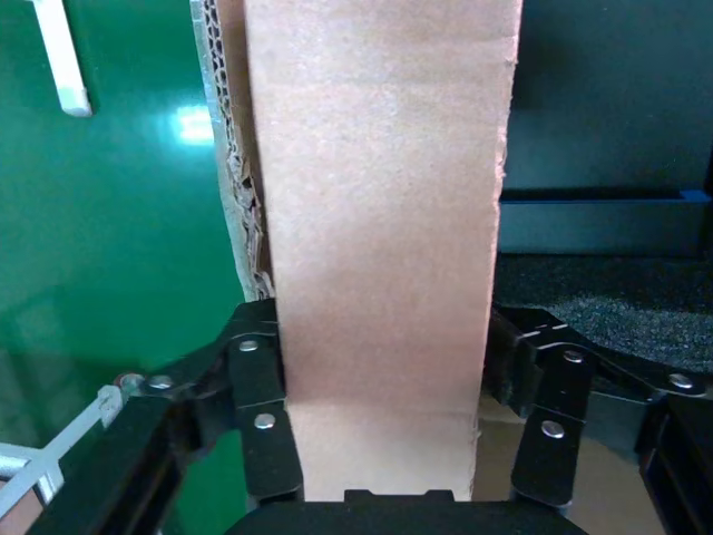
The range from the camera to the small cardboard box located at [383, 211] is 0.114 m.
From the camera's viewpoint, the closer of point [337, 473] and point [414, 35] is point [414, 35].
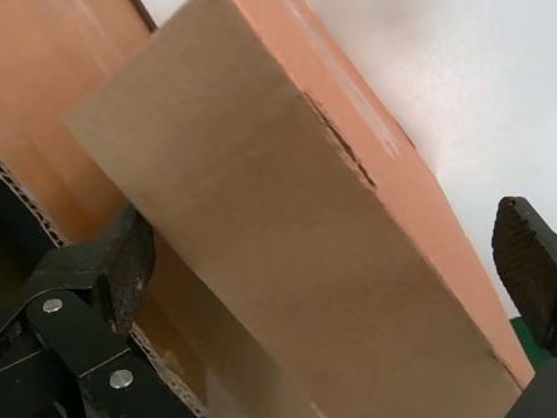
The range from the camera to point [503, 0] is 0.309 m.
From the camera's viewpoint, the closer of point [50, 12] and point [10, 339] is point [10, 339].
